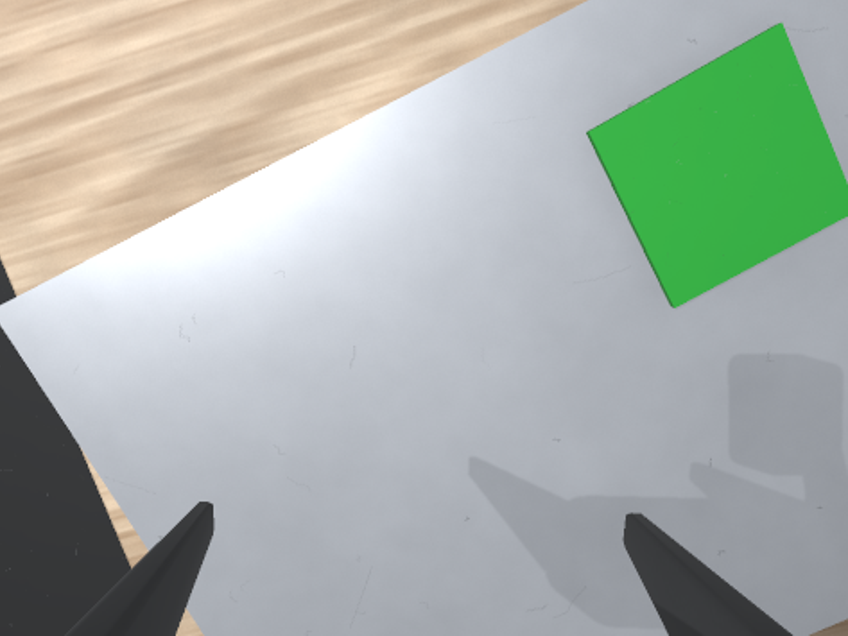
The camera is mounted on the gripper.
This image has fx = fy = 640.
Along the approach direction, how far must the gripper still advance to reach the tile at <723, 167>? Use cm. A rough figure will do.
About 15 cm along the axis.

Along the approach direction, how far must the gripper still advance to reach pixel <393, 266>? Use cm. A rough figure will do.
About 15 cm along the axis.

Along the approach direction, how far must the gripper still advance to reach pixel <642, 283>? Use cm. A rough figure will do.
About 15 cm along the axis.

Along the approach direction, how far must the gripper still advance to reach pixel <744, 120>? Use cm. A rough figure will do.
About 15 cm along the axis.

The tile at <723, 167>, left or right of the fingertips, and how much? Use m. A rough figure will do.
0.13 m to the right or so.

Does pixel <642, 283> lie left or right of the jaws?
Right!

